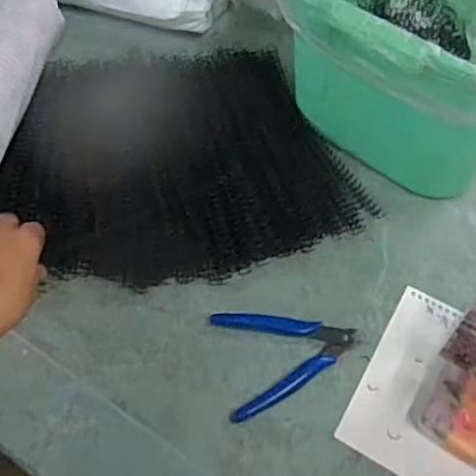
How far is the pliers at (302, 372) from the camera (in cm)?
49.4
